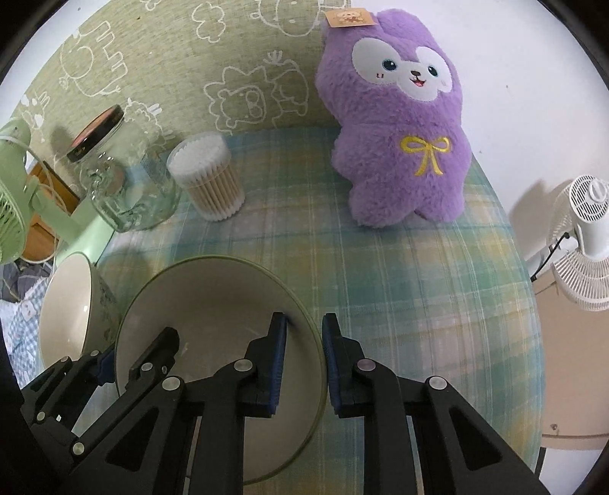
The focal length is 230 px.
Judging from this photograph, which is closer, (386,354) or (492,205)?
(386,354)

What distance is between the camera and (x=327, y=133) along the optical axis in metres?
0.26

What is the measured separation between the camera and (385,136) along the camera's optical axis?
145 mm

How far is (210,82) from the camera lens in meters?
0.20

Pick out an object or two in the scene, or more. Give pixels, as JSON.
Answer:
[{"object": "white fan", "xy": [582, 236]}]

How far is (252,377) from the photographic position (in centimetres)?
7.3

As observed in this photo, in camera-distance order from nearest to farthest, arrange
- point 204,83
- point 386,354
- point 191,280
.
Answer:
point 191,280
point 386,354
point 204,83

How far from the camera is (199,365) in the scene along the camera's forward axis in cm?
14.8

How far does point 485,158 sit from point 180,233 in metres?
0.47

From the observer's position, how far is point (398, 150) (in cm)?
14.7

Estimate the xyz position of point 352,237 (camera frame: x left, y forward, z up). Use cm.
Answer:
(-4.3, 20.0, 2.1)

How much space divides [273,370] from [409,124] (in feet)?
0.57

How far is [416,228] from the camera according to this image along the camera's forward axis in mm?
197

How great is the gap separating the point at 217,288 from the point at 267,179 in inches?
5.80

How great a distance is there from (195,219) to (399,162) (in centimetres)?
20.3

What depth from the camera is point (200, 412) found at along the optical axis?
0.07m

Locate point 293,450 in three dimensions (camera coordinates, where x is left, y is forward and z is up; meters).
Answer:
(0.004, 0.080, -0.084)

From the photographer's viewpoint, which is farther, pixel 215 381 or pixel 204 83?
pixel 204 83
